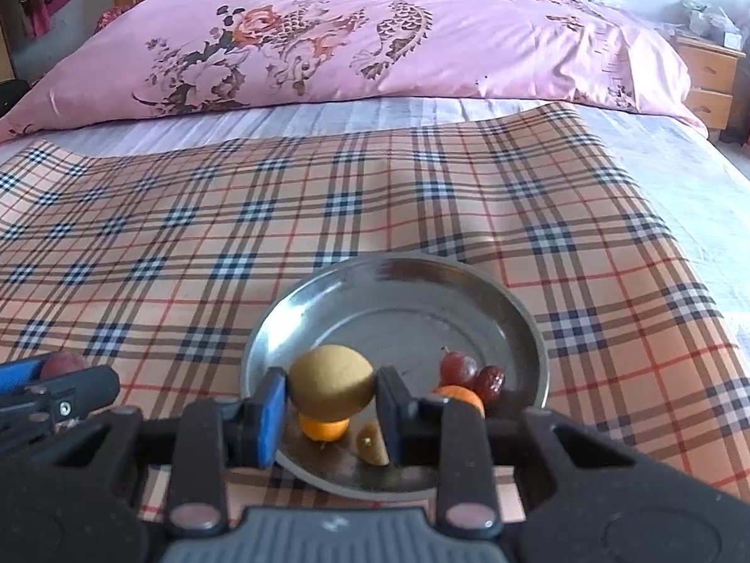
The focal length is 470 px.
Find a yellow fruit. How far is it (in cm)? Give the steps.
Location: (330, 377)
Edges: (327, 345), (336, 422)
Apparent size = sqrt((336 - 327)^2 + (422 - 345)^2) = 78 px
Physical size ≈ 2.3 cm
Depth = focal length * physical size / apparent size = 470 * 2.3 / 78 = 13.9 cm
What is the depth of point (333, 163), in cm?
56.8
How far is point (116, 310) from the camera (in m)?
0.417
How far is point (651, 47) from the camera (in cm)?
82.1
